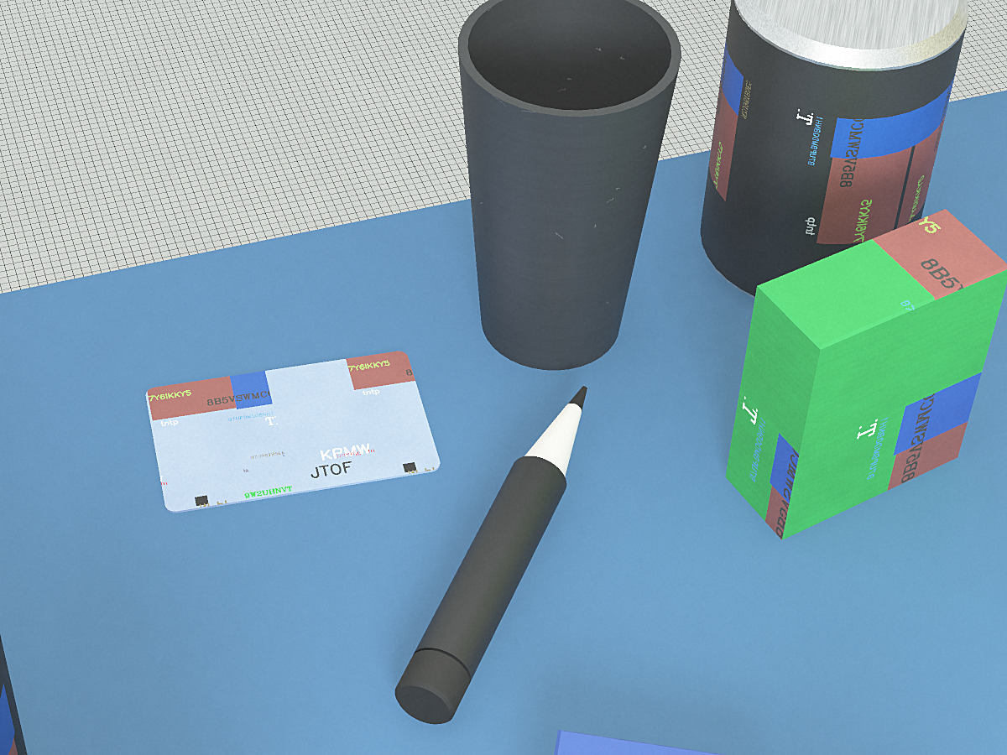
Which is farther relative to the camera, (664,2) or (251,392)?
(664,2)

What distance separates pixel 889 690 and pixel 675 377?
13.6cm

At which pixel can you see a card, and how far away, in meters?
(289,431), 0.654 meters

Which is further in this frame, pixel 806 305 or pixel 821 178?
pixel 821 178

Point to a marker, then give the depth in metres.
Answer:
(489, 575), 0.595 metres

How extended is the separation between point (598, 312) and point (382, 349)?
2.93 inches

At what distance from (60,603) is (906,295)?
0.261m

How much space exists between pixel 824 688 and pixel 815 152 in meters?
0.170

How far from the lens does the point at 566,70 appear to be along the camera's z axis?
65.5 centimetres

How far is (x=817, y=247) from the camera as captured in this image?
0.676 metres

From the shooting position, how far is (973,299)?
0.599m

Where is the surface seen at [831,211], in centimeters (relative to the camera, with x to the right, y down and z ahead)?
(10.5, -5.3, 66.5)

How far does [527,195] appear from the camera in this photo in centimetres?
61.9

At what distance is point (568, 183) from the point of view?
612 mm

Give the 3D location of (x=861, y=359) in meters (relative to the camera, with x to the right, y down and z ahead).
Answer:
(0.102, -0.005, 0.587)

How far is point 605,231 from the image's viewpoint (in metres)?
0.633

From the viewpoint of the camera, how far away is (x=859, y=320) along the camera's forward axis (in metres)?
0.579

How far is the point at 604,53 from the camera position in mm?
648

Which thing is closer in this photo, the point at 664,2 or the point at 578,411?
the point at 578,411
